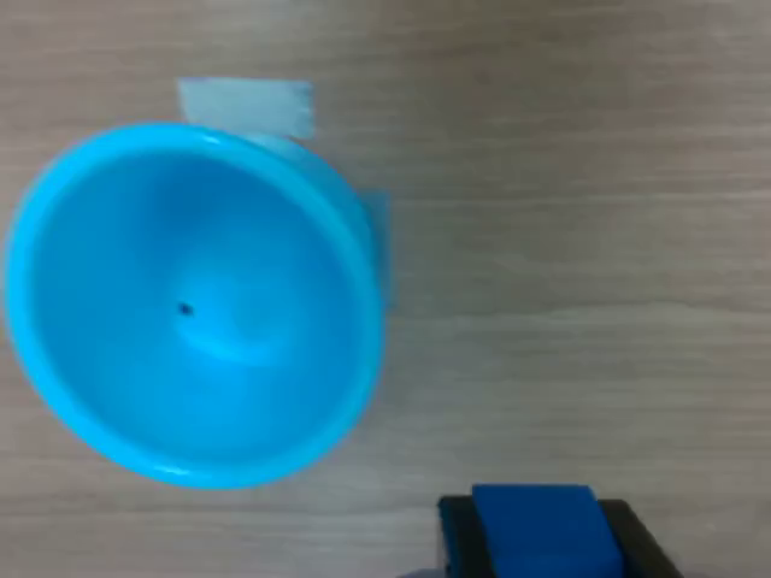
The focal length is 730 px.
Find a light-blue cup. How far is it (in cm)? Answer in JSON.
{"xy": [194, 300], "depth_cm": 26.4}
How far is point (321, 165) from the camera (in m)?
0.238
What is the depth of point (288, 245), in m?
0.256
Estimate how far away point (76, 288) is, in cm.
21.8
